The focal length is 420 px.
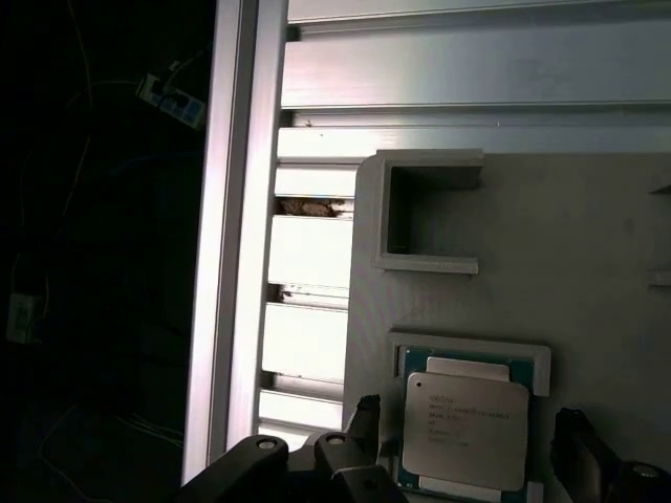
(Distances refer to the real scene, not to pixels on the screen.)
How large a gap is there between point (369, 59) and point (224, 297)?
0.125 metres

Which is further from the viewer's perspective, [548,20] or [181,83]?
[181,83]

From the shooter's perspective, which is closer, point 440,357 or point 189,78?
point 440,357

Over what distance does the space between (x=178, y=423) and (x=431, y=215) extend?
1.159 m

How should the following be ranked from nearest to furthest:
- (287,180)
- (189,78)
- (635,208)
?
1. (635,208)
2. (287,180)
3. (189,78)

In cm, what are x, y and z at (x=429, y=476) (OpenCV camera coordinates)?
(3.5, 8.0, 15.1)

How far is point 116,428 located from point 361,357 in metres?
1.265

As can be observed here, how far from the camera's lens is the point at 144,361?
3.781ft

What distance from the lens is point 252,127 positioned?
0.633ft

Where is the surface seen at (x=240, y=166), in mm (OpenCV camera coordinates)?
(-44, -44, 196)

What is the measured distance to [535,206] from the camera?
0.156 meters

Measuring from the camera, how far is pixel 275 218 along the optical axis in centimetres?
18.9

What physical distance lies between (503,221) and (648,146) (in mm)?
59

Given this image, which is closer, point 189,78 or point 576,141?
point 576,141

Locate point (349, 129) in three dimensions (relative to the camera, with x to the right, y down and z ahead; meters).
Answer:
(0.007, -0.057, 0.182)

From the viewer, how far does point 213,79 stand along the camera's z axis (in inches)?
7.74

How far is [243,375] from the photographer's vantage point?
19.1 cm

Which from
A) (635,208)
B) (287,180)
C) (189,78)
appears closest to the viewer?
(635,208)

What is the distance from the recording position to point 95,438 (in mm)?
1194

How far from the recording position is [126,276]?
1.163m

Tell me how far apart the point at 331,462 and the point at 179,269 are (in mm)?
1091

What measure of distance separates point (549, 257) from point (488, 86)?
0.073 m

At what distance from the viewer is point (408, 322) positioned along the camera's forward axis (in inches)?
6.55
